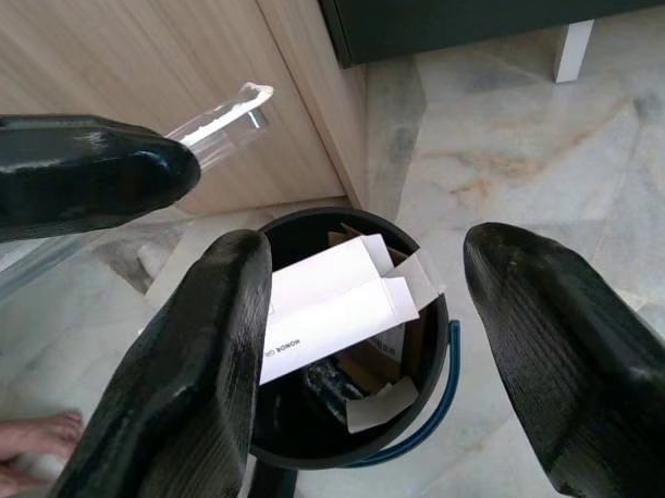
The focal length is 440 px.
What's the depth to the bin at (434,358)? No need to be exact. It's about 488 mm away.
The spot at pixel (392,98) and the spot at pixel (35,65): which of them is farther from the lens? That would be the spot at pixel (392,98).
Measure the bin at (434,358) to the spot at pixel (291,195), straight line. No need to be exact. Around 408 mm.
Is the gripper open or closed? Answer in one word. Open
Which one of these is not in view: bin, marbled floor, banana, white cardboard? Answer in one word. Banana
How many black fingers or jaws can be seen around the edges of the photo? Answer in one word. Three
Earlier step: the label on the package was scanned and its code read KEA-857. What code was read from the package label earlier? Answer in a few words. KEA-857
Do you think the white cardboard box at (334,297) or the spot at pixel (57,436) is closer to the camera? It's the white cardboard box at (334,297).
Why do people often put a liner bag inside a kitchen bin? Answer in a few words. To keep it clean
